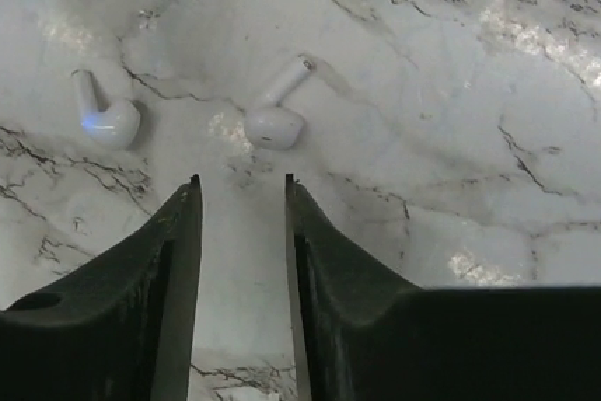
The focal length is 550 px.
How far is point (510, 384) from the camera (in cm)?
3.0
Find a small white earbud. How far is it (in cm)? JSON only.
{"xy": [272, 126], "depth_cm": 17.4}
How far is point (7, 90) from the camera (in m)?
0.202
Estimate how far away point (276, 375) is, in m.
0.200
